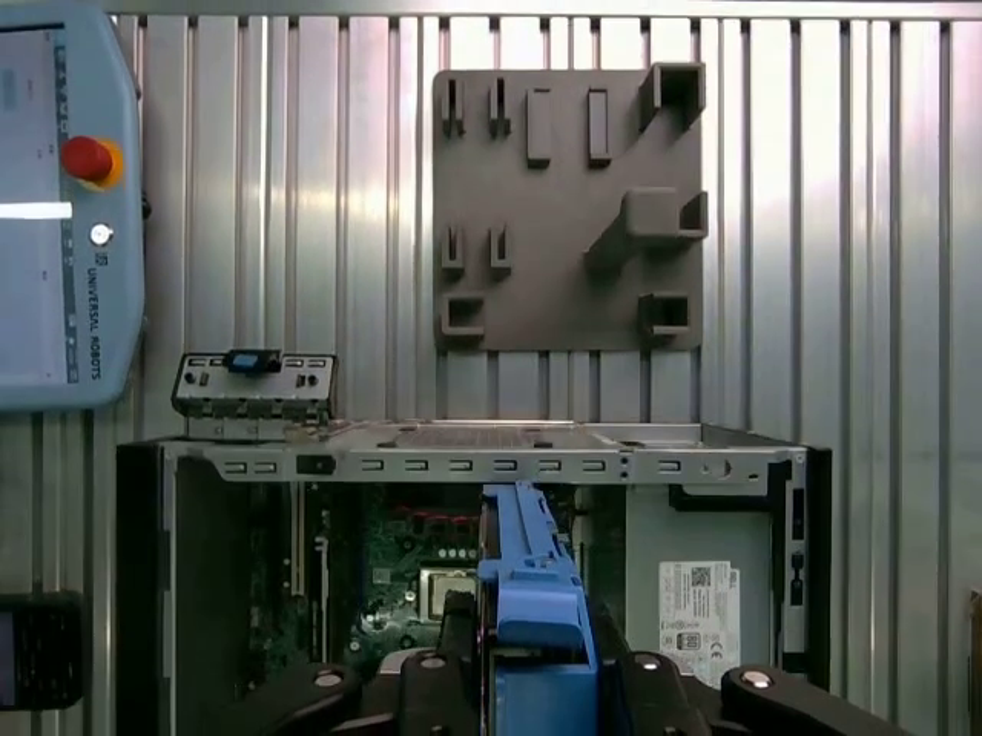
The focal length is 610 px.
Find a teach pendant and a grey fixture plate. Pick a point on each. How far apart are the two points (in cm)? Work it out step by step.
Teach pendant: pixel (62, 201), depth ≈ 43.2 cm
Grey fixture plate: pixel (568, 207), depth ≈ 46.4 cm
Gap across the image ≈ 36.8 cm
Depth gap = 46.4 - 43.2 = 3.2 cm
Distance = √(gap across the image² + depth gap²) = √(36.8² + 3.2²) = 36.9 cm
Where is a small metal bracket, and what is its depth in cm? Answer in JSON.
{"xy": [253, 391], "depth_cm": 33.7}
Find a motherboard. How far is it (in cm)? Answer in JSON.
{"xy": [401, 569], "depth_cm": 45.5}
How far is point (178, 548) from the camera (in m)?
0.31
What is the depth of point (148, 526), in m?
0.30
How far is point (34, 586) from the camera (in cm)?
47.0
